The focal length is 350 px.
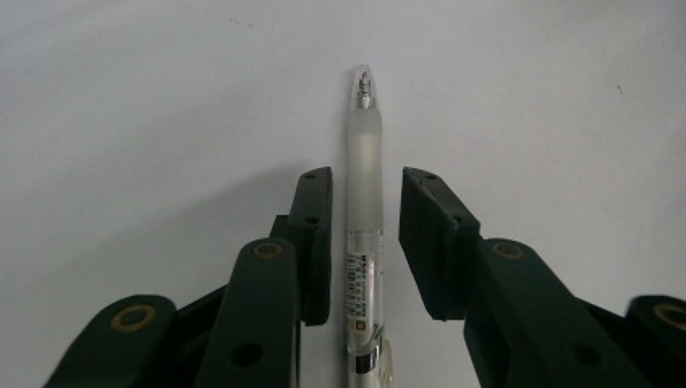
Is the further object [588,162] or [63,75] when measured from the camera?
[588,162]

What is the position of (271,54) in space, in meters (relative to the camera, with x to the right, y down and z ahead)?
(-0.022, -0.044, 0.111)

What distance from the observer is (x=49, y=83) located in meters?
0.090

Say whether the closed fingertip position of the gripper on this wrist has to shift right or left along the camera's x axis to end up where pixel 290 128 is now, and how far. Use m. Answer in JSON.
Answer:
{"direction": "left", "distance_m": 0.027}

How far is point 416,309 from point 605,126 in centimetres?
12.7

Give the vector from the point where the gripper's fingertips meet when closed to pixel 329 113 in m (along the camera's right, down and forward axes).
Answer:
(-0.015, -0.033, 0.003)

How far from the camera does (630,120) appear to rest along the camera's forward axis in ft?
0.547

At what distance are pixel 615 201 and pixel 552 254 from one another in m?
0.047

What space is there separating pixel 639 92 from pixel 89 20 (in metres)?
0.228

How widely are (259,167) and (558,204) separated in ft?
0.411

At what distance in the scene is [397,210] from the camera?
115 mm

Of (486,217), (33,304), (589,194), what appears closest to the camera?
(33,304)

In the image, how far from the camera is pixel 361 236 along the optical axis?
0.099 m

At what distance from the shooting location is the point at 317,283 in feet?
0.246

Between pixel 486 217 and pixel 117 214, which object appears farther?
pixel 486 217

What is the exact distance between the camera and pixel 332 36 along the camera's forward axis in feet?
0.388

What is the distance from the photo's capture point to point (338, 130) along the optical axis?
0.116 m

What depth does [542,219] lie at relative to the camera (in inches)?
5.69

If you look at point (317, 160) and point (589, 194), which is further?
point (589, 194)

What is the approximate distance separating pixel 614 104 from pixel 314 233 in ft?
0.556

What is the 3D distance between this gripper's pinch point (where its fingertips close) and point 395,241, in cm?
1.2

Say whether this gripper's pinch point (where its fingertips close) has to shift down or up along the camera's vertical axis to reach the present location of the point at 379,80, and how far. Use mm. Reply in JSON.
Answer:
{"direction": "up", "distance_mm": 47}

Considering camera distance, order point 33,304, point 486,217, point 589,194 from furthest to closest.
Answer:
point 589,194, point 486,217, point 33,304

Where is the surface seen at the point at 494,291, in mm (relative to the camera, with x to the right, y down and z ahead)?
(27, 17, 61)

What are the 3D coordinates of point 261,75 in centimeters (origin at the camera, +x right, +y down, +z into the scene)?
(-2.5, -3.7, 10.9)

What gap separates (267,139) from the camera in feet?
0.355

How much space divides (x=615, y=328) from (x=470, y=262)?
1.05 inches
